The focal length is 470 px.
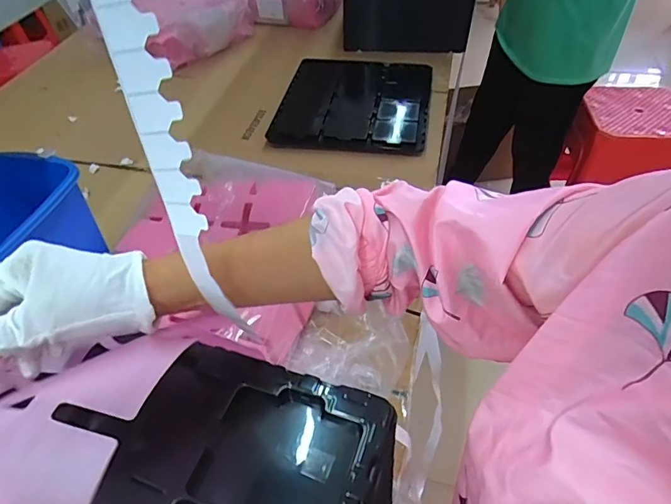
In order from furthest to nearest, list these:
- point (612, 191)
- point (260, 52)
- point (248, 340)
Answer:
point (260, 52) > point (248, 340) > point (612, 191)

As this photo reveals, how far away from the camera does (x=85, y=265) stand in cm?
29.0

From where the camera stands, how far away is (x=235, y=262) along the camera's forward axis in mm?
311

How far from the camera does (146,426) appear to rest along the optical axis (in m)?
0.396

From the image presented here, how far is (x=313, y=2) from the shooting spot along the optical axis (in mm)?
1320

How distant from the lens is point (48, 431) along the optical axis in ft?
0.737

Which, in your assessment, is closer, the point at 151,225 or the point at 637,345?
the point at 637,345

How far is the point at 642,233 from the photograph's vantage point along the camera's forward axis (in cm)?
20.4

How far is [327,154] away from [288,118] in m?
0.131

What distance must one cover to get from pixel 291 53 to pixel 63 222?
0.903 metres

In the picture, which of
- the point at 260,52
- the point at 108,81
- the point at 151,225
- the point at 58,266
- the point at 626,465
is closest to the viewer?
the point at 626,465

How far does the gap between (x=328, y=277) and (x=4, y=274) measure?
194 mm

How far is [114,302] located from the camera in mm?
283

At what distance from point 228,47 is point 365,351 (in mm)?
1064

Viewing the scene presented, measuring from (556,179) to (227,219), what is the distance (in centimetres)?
155.3

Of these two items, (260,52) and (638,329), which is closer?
(638,329)

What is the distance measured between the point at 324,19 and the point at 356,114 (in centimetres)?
44.9

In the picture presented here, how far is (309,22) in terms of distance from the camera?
1.371m

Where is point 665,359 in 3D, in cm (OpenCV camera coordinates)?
(14.3, 4.6, 20.4)

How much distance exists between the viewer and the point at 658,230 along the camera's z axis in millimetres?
200

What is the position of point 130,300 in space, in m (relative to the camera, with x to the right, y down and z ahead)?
(-0.124, 0.030, 0.286)

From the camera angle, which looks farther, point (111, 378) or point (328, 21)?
point (328, 21)

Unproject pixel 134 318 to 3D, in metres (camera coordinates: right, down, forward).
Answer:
(-0.123, 0.041, 0.288)
